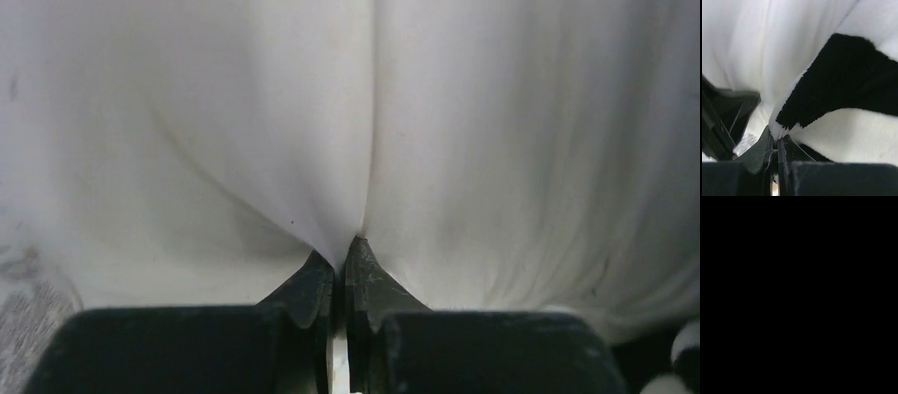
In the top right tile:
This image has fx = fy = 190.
the pillow at (738, 39) horizontal side vs hand	Left
gripper advance needed to reach the pillow at (738, 39)	13.3 cm
